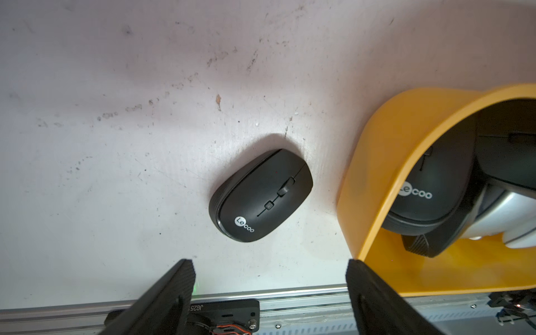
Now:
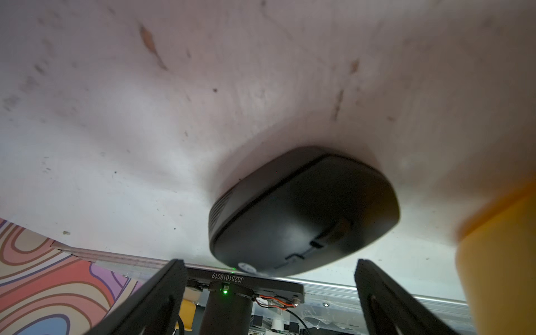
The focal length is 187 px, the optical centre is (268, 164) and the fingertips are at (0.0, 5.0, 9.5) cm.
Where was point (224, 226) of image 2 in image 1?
[232, 190]
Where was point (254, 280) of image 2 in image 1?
[214, 304]
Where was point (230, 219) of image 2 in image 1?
[237, 184]
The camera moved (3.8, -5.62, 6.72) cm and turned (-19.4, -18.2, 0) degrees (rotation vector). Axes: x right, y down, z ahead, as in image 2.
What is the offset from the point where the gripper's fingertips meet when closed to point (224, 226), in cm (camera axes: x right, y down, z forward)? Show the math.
Match in image 1: (232, 190)
Lens distortion: small
Corrected for the turn = (232, 190) rotated by (19.4, 18.2, 0) degrees = (292, 126)
Shift in y = 126 - 226 = -100 px
Pixels from centre = 126 - 164 = -38 px
Depth = (focal length × move down - pixels from centre × move ahead) / shift = (187 × (-5.62) - (-38) × 6.72) / (-100) = (-1050.94 - (-255.36)) / (-100) = -795.58 / (-100) = 8.0 cm
Right of the camera = (x - centre x) × depth / focal length = (224 - 268) × 8.0 / 187 = -1.9 cm
Down from the camera = (y - centre y) × depth / focal length = (226 - 164) × 8.0 / 187 = 2.7 cm
From the fingertips = (right, down, depth) - fingertips = (-1.9, 2.7, 8.0) - (0.0, 5.0, 9.5) = (-1.9, -2.3, -1.5) cm
Would closing now pinch that exact spot? no
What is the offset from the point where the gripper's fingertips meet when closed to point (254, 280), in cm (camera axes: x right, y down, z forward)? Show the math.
Match in image 1: (214, 304)
Lens distortion: small
Corrected for the turn = (214, 304) rotated by (19.4, 18.2, 0) degrees = (279, 220)
Shift in y = 220 - 280 = -60 px
Pixels from centre = 220 - 164 = 56 px
Depth = (focal length × move down - pixels from centre × move ahead) / shift = (187 × (-5.62) - 56 × 6.72) / (-60) = (-1050.94 - 376.32) / (-60) = -1427.26 / (-60) = 23.8 cm
Right of the camera ≈ -1.8 cm
Down from the camera ≈ 13.8 cm
From the fingertips = (right, down, depth) - fingertips = (-1.8, 13.8, 23.8) - (0.0, 5.0, 9.5) = (-1.8, 8.8, 14.3) cm
Would closing now pinch that exact spot? no
